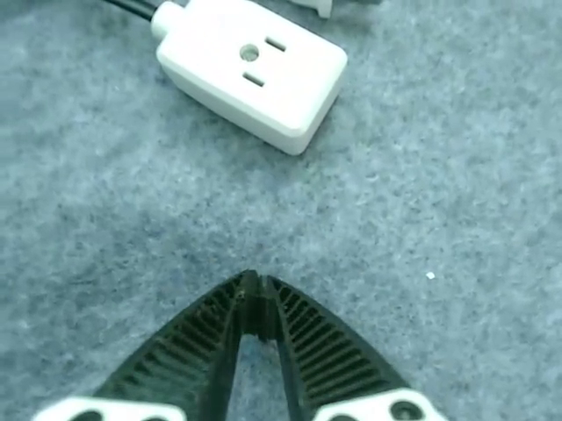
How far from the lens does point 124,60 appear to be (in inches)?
5.54

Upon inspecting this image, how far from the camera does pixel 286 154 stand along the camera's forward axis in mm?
137

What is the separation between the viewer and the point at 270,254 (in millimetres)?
134

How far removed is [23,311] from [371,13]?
154 millimetres

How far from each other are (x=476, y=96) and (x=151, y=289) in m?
0.127

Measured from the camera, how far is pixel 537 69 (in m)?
0.138

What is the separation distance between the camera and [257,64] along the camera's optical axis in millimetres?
117

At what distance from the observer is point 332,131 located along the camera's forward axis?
137mm

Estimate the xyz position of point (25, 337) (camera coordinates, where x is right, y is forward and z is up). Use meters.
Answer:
(-0.085, 0.127, -0.040)

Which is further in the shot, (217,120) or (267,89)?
(217,120)

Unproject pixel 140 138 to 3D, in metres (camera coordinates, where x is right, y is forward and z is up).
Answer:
(-0.052, 0.138, 0.025)

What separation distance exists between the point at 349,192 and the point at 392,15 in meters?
0.065

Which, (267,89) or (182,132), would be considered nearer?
(267,89)

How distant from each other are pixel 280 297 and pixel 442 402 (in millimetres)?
65

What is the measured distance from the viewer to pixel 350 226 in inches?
5.27

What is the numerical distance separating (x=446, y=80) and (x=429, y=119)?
1.5cm

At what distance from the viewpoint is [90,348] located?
0.409ft

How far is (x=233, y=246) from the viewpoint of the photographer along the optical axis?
0.440ft

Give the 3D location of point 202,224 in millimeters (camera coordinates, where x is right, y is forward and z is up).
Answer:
(-30, 134, -4)

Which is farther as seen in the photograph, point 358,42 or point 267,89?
point 358,42

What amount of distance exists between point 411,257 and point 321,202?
1.38 inches
